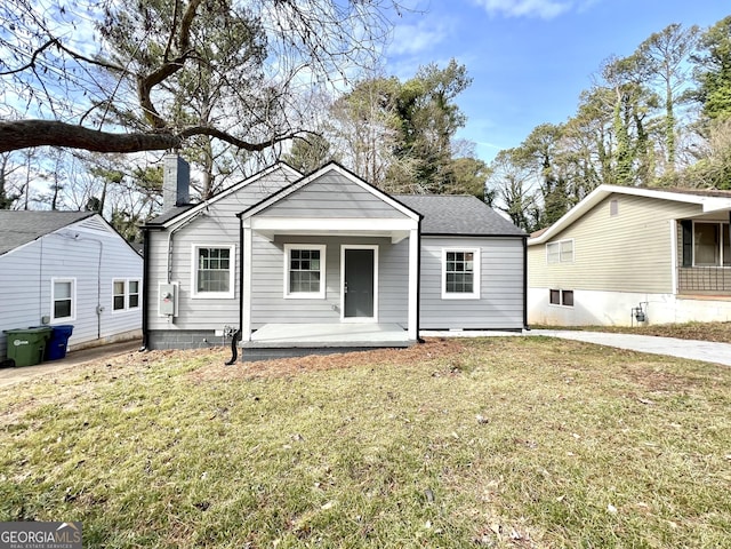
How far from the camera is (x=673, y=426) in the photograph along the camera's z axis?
334 centimetres

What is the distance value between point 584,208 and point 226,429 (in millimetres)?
15659

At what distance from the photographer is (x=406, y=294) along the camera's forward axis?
8.88 m

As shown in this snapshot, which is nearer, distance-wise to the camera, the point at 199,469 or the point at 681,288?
the point at 199,469

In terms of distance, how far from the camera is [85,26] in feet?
11.1

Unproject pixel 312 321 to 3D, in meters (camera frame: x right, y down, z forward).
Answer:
(-1.39, 1.24, 8.63)

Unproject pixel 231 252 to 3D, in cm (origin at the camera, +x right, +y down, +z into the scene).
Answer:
(-354, -59, 870)

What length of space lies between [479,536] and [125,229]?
92.2 feet

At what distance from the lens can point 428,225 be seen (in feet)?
31.2

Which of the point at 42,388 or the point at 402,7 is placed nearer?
the point at 402,7

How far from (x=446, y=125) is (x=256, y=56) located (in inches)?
774

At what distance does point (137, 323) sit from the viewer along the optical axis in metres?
14.9

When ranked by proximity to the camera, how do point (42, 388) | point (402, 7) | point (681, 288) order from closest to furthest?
1. point (402, 7)
2. point (42, 388)
3. point (681, 288)

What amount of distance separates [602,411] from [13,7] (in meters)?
7.22

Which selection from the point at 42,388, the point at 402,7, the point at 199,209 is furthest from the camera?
the point at 199,209

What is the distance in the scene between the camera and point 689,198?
9.84 meters

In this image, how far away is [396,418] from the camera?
3.76 m

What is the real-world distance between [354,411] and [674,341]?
27.3 feet

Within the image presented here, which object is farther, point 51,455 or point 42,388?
point 42,388

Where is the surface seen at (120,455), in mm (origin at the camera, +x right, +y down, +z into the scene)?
(-2307, 1705, 3107)

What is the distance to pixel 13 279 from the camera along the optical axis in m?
9.19

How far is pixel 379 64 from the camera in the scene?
3848mm

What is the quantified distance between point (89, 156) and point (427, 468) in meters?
5.67
